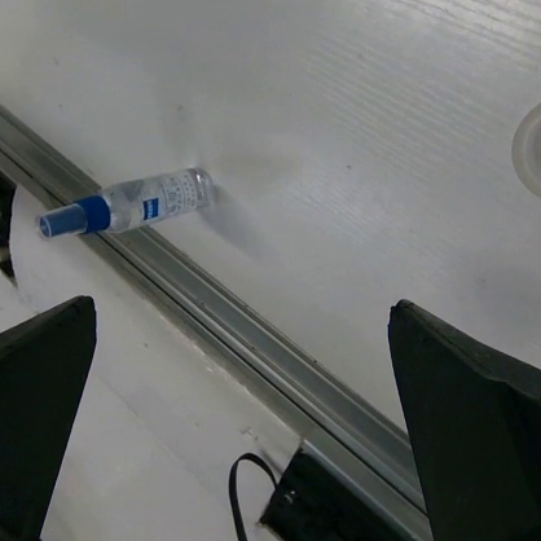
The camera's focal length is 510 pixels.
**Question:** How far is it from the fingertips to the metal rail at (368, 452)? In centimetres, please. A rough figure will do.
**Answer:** I estimate 26 centimetres.

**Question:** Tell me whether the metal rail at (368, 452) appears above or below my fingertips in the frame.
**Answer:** In the frame, the metal rail at (368, 452) is below the fingertips.

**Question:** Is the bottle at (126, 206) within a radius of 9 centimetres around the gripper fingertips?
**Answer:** No.

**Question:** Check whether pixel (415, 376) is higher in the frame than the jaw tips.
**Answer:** No.

